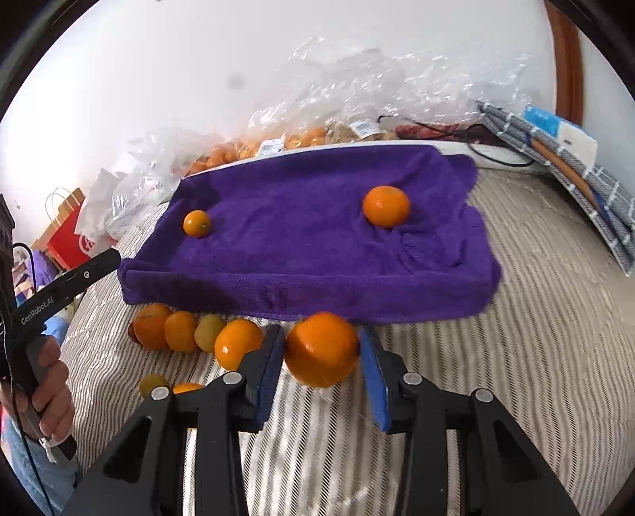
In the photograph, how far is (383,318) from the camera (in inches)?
5.81

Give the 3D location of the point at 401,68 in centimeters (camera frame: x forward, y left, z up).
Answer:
(28.1, -12.7, 32.6)

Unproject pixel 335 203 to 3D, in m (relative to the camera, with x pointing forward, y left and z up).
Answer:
(0.245, -0.013, 0.068)

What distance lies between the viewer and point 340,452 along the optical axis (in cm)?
10.5

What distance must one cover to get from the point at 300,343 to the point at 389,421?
5.6cm

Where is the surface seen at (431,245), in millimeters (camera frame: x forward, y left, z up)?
(175, -84, 19)

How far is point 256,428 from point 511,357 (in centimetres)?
15.0

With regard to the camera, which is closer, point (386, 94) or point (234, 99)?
point (386, 94)

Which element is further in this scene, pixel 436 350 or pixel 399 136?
pixel 399 136

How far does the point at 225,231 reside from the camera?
25.8 cm

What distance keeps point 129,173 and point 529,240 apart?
57.3 centimetres

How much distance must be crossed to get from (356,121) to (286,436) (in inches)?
15.22

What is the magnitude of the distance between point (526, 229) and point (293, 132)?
0.356 m

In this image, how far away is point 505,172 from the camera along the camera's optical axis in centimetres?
24.9

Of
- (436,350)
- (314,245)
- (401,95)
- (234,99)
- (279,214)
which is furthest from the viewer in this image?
(234,99)

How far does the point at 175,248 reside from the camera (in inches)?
10.15

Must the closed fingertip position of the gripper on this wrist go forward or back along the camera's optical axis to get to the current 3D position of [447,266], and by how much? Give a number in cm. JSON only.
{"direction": "forward", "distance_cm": 3.0}

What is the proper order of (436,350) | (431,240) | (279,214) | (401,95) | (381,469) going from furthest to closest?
(401,95)
(279,214)
(431,240)
(436,350)
(381,469)

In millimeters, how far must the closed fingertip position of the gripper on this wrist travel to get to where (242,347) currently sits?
50

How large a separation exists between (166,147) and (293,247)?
0.297 m

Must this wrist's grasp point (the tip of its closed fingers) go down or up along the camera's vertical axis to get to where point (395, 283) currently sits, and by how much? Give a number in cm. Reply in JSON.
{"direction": "up", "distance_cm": 2.9}

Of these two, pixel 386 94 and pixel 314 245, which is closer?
pixel 314 245

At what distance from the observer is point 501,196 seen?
0.217 meters

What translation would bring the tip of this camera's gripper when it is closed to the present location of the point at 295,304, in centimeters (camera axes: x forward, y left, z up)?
(2.7, 1.9, 1.4)

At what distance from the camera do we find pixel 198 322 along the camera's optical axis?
6.54 inches

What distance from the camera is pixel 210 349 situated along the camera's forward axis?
15.1 cm

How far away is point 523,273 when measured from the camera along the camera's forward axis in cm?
14.9
